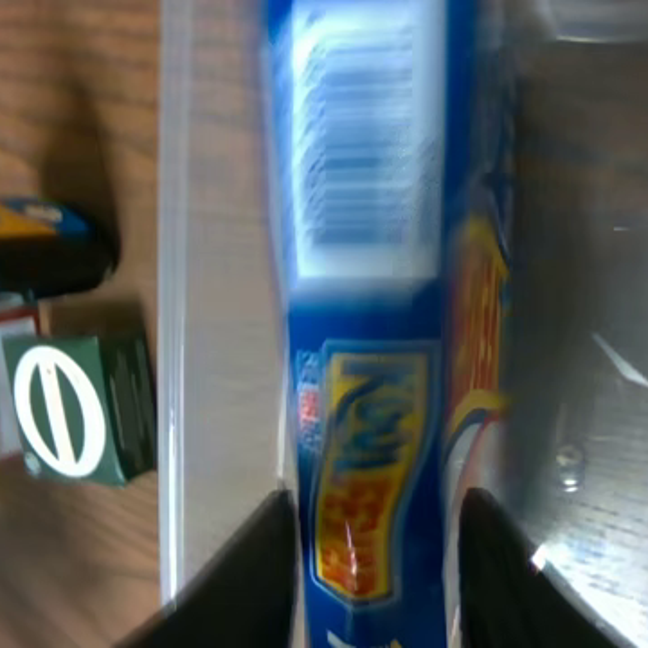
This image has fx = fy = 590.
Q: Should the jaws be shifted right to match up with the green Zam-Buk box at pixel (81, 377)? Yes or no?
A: No.
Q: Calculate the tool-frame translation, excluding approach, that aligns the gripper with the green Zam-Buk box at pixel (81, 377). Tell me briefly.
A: Shift 11.8cm left and 4.4cm down.
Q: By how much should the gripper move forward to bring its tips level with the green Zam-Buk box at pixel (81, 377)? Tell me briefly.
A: That'd be 12.7cm.
